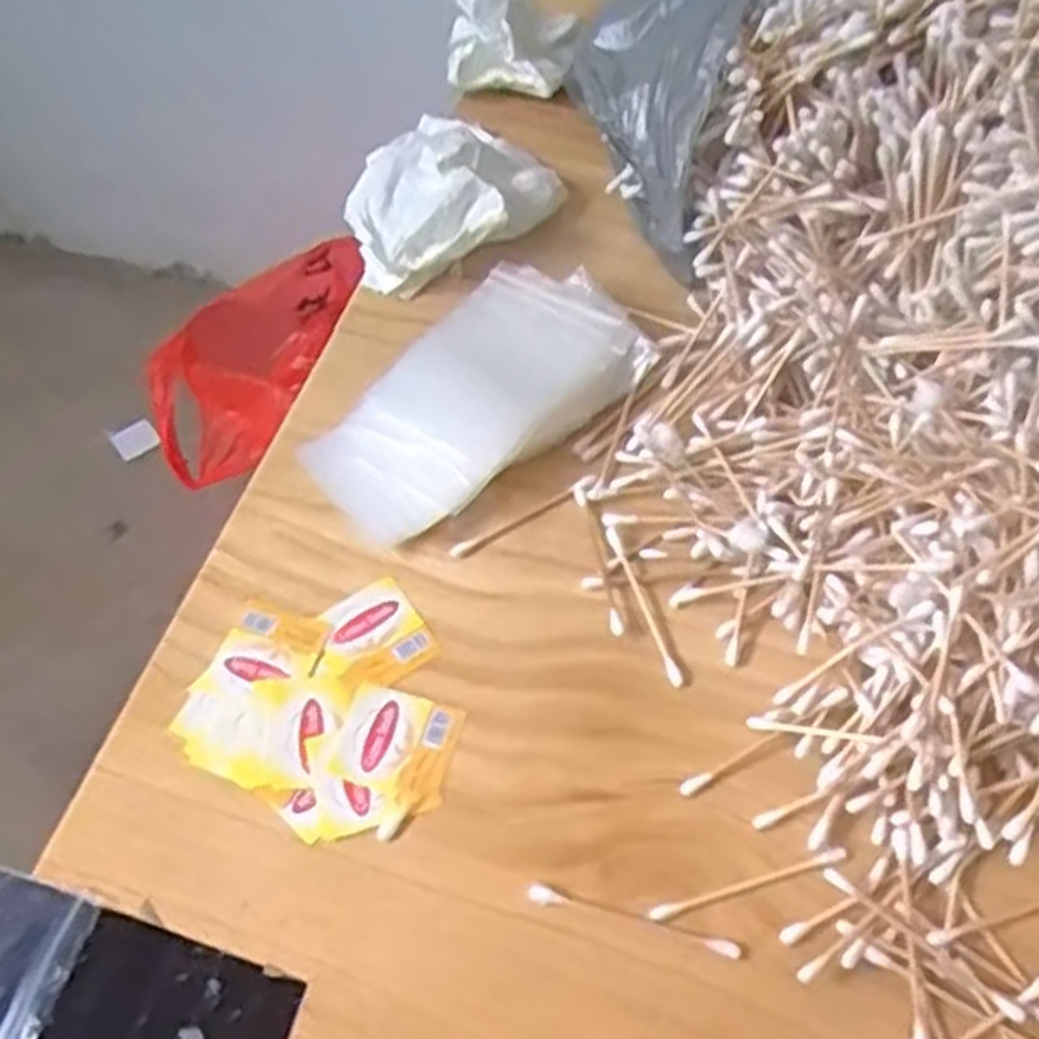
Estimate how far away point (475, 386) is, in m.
0.45
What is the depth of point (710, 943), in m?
0.36
